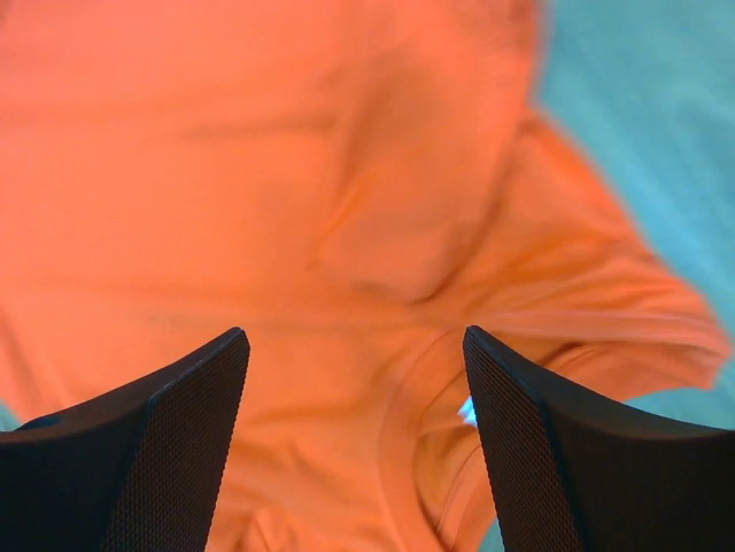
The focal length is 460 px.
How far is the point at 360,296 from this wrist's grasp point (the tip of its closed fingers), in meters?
0.100

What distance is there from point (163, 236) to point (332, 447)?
0.160 m

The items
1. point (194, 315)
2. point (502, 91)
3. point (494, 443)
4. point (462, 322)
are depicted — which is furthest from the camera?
point (194, 315)

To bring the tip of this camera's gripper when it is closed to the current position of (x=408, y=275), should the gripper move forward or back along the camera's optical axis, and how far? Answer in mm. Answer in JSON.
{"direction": "forward", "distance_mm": 92}

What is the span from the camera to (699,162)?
0.205 m

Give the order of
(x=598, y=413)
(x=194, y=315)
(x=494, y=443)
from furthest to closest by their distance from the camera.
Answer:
(x=194, y=315) → (x=494, y=443) → (x=598, y=413)

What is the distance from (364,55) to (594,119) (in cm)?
11.4

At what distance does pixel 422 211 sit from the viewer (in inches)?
9.18

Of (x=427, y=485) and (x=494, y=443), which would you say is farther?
(x=427, y=485)

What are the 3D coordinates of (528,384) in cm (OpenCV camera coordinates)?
(3.3, 2.2, 9.5)

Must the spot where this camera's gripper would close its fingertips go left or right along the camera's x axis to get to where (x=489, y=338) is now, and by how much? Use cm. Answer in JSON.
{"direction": "right", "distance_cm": 4.0}

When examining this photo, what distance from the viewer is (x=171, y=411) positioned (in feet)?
0.311

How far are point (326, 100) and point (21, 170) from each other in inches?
8.04

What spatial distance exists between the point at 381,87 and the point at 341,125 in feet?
0.090

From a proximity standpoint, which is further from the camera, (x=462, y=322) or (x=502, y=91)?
(x=462, y=322)

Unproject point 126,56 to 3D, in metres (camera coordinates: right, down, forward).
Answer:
(-0.137, -0.126, 0.254)

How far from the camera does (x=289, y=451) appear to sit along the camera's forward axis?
0.275 metres

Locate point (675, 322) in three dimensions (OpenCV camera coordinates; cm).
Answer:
(14.8, 2.1, 21.8)

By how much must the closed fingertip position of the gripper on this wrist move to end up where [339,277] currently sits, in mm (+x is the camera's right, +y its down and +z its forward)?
(-12, -20, 100)

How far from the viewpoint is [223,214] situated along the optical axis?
0.258 meters

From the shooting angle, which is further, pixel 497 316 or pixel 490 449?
pixel 497 316

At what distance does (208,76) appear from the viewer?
0.245 m

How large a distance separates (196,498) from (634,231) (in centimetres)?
21.3

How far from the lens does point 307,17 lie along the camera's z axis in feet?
0.748

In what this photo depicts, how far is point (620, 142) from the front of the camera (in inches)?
8.27

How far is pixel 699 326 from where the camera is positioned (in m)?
0.216
